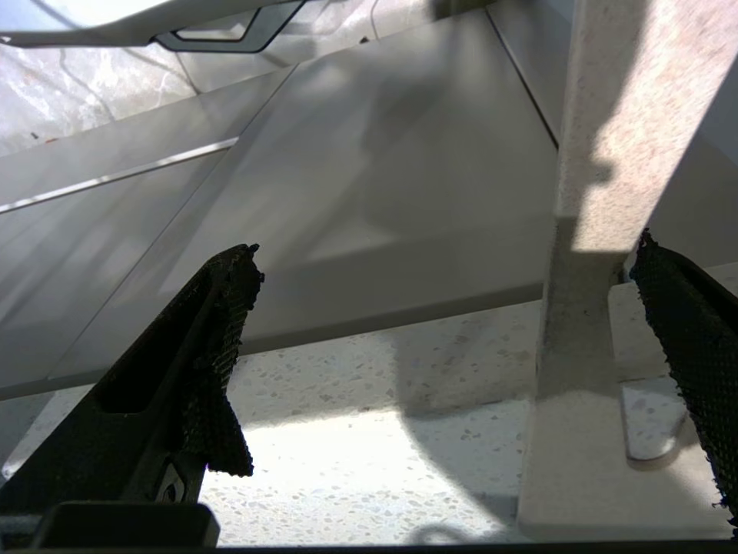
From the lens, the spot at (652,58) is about 8cm away.
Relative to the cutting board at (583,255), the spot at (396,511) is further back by 8cm.
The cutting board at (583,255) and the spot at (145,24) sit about 67cm from each other.
